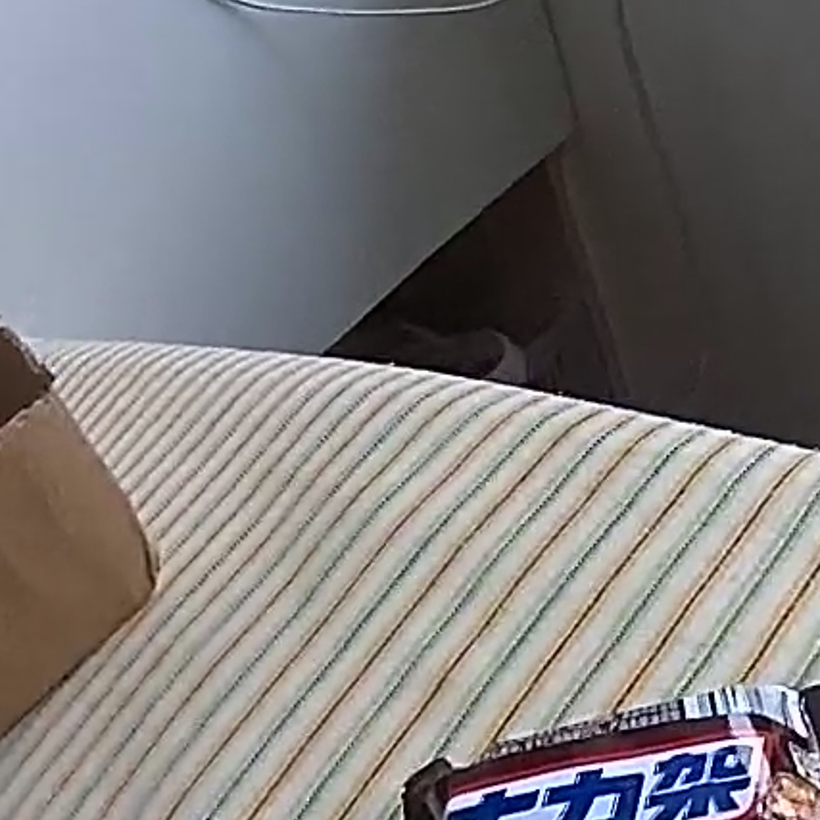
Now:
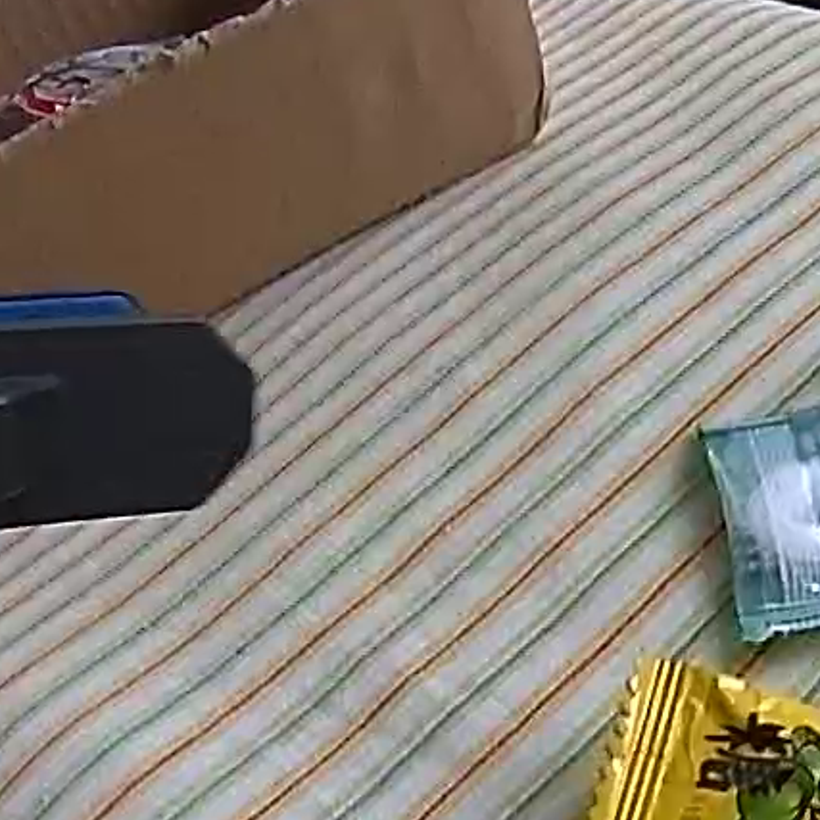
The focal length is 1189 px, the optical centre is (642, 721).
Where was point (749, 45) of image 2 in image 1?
[337, 437]
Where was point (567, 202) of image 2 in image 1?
[179, 668]
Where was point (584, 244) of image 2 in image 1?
[189, 722]
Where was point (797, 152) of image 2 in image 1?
[368, 574]
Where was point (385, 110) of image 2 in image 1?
[3, 620]
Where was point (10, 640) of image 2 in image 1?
out of view
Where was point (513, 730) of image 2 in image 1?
out of view
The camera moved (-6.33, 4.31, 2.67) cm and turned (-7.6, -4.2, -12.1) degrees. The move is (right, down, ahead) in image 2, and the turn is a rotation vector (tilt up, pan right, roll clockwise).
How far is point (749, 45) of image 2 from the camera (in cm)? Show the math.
In image 1: (337, 437)
Lens distortion: too large to triangulate
Depth by eye ≈ 26.0 cm
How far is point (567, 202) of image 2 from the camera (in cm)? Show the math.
In image 1: (179, 668)
Lens distortion: too large to triangulate
Depth by eye ≈ 23.2 cm
